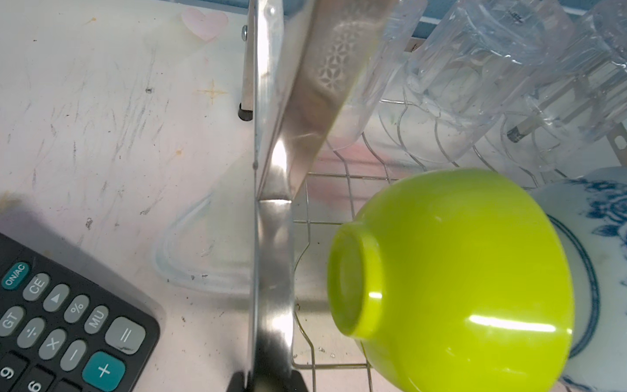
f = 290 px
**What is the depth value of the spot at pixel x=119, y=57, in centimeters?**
It's about 27.5 centimeters away.

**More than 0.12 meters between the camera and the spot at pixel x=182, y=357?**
Yes.

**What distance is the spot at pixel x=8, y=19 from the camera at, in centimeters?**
The depth is 25.6 centimeters.

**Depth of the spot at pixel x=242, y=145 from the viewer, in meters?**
The spot at pixel x=242, y=145 sits about 0.274 meters away.

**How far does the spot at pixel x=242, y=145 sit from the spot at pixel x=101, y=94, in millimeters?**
Around 140 millimeters.

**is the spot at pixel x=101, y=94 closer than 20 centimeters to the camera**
No.

